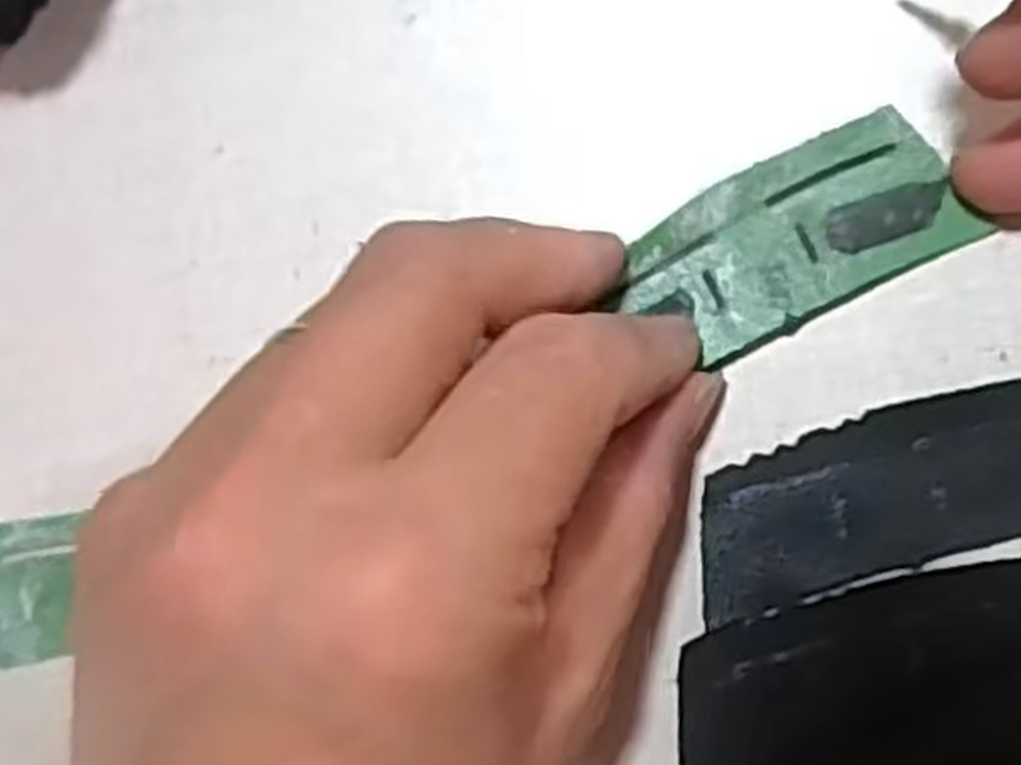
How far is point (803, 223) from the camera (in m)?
0.215
